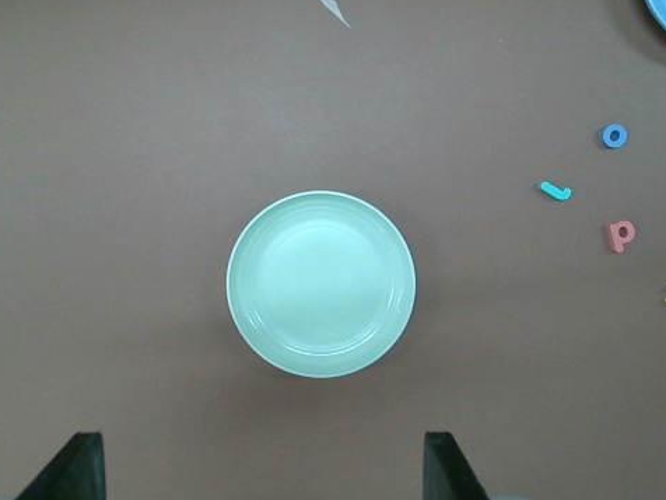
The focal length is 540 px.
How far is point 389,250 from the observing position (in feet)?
1.90

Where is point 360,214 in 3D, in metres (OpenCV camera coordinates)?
(0.028, -0.037, 0.574)

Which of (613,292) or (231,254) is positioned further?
(613,292)

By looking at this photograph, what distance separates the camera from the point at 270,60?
1.863 ft

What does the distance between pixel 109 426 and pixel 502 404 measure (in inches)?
17.42

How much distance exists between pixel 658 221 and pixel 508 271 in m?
0.17

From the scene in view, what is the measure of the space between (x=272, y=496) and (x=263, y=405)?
10.8cm

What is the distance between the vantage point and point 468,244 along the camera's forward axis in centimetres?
59.8

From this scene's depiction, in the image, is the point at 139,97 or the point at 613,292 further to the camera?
the point at 613,292

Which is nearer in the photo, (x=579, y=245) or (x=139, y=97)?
(x=139, y=97)

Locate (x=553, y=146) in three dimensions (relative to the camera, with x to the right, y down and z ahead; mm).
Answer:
(235, -111, 591)

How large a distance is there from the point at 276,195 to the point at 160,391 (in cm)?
25.5

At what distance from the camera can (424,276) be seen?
600 millimetres

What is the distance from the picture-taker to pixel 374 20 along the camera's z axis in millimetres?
568

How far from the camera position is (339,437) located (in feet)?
2.01

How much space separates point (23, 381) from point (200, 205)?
0.29 meters

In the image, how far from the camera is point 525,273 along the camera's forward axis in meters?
0.60

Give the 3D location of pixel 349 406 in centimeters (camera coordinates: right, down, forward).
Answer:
(1.7, 17.5, 61.1)

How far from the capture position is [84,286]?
583 millimetres

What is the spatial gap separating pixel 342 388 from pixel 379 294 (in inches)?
4.52

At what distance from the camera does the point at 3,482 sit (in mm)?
602
